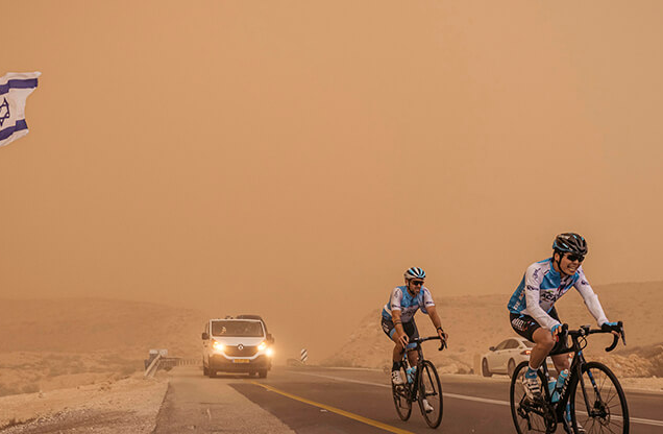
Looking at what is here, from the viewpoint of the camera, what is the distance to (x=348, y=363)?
58.3 metres

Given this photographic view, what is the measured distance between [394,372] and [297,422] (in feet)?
5.56

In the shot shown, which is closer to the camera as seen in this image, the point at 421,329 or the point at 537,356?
the point at 537,356

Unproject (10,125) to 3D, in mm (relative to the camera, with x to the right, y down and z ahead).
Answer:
(-5940, -1684, 13022)

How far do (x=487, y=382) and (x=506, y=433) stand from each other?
1356cm

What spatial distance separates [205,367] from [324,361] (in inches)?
1987

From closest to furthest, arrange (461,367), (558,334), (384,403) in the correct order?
1. (558,334)
2. (384,403)
3. (461,367)

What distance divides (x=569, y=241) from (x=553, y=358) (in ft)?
4.07

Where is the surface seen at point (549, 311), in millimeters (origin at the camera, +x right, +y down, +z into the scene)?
(2249, 976, 7361)

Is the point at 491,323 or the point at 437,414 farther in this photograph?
the point at 491,323

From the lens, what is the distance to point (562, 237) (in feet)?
22.2

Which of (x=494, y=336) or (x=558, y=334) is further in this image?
(x=494, y=336)

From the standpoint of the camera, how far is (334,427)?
402 inches

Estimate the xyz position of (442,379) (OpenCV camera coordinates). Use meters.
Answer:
(3.93, 5.75, 25.17)

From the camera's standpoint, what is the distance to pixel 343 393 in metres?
17.2

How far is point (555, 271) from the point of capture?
7.02 m

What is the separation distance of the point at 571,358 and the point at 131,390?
16.5 metres

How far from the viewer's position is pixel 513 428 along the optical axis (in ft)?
31.5

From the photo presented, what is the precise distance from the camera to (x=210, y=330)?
2661 cm

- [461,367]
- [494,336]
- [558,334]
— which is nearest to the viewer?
[558,334]

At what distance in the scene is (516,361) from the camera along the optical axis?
27096 mm

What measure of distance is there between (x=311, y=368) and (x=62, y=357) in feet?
113

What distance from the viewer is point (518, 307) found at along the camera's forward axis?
7574 mm
